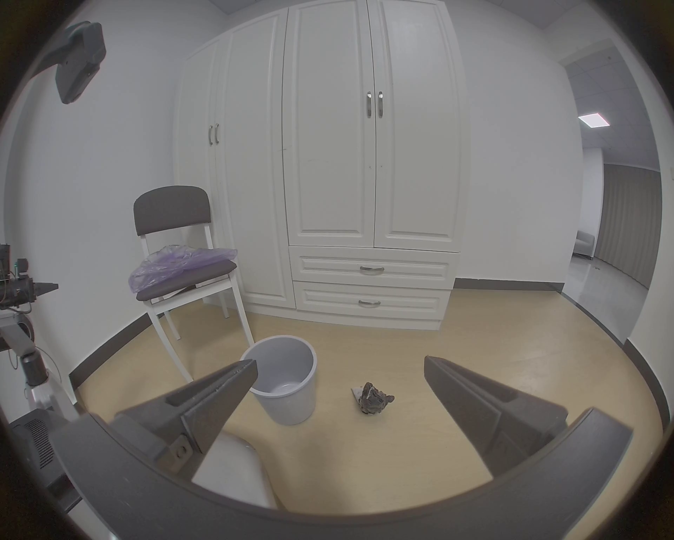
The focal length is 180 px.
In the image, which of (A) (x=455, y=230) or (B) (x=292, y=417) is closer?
(B) (x=292, y=417)

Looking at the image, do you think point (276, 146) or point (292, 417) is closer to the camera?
point (292, 417)

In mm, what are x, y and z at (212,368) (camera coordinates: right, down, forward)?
(-571, 451, 671)

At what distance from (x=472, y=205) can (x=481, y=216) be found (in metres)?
0.114

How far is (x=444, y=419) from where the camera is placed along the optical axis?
465 mm

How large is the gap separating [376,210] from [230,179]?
738 millimetres

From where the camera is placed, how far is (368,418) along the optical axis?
1.676 ft

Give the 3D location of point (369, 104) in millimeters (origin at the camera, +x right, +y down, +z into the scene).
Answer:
(128, -662, 564)

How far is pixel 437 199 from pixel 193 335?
1.431 m

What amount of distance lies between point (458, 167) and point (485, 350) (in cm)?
87.3

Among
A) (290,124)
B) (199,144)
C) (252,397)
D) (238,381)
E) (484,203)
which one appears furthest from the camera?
(484,203)

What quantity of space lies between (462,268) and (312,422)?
1439 mm

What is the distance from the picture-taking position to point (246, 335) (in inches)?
30.54

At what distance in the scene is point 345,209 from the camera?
0.752 meters

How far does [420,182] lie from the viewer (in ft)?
2.143

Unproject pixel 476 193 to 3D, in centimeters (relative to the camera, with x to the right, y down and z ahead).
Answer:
(100.7, -55.2, 105.5)

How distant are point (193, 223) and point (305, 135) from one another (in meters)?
0.689

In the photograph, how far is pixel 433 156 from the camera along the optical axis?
60.0cm

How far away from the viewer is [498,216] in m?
1.066

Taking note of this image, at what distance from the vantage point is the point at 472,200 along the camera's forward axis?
1.080m

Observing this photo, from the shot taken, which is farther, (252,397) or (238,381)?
(252,397)

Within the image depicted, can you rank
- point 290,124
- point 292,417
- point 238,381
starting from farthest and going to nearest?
point 290,124 → point 292,417 → point 238,381

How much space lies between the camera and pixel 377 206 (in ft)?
2.376
